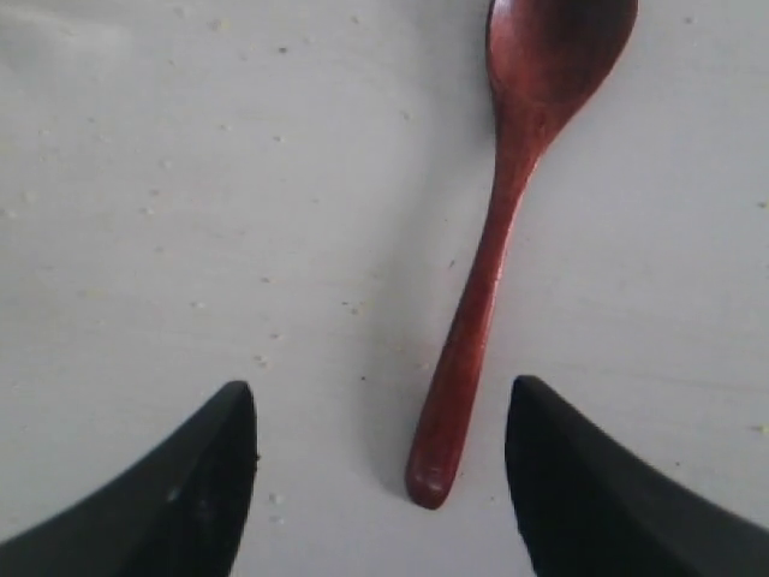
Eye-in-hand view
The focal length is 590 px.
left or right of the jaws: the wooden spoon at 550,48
right
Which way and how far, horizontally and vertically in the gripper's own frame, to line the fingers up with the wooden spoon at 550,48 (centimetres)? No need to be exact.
right by 5, up by 7
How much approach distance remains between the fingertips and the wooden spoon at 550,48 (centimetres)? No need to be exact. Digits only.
8
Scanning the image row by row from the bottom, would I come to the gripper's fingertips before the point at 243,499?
no
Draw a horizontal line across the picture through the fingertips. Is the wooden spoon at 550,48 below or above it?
above
